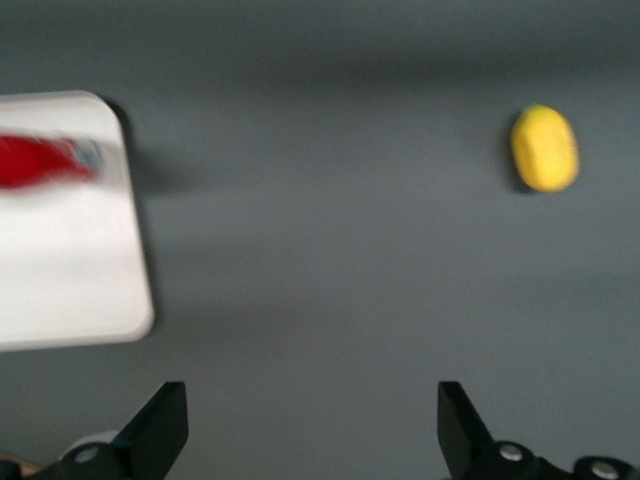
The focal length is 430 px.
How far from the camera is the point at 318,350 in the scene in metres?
0.496

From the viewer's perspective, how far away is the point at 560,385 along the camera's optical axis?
1.658 ft

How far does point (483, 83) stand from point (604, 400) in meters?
0.410

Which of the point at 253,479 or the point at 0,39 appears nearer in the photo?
the point at 0,39

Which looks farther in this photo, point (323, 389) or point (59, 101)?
point (323, 389)

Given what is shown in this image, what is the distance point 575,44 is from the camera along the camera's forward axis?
43.2 cm

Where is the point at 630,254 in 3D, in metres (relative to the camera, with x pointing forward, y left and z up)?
(0.474, -0.357, -0.017)

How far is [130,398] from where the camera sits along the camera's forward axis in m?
0.508

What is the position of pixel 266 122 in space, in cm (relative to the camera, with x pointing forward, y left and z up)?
(44.7, 5.6, 12.2)

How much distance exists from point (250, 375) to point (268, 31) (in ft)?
1.234

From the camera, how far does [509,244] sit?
47.2cm

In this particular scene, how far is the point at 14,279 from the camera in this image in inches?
18.83

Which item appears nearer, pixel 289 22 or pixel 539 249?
pixel 289 22

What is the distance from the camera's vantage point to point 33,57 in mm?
435

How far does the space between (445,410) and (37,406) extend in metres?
0.556

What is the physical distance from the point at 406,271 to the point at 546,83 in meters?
0.247

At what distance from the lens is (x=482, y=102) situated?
443 millimetres
